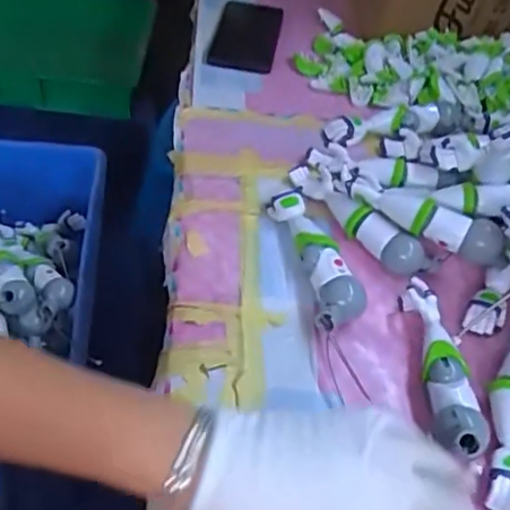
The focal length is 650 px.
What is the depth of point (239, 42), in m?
0.804
